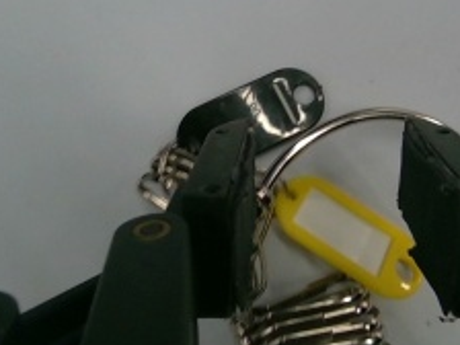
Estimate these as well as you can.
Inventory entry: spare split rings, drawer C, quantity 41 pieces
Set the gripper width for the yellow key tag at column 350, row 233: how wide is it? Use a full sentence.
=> The real width of the yellow key tag at column 350, row 233 is roughly 0.8 in.
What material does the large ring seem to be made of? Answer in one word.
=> Metal
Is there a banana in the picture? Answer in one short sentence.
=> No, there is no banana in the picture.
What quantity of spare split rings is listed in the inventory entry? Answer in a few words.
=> 41 pieces
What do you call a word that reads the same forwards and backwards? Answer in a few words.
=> A palindrome
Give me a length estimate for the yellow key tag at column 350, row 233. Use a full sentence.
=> The longest measurement of the yellow key tag at column 350, row 233 is around 2.0 in.
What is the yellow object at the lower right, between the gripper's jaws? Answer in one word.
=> Tag
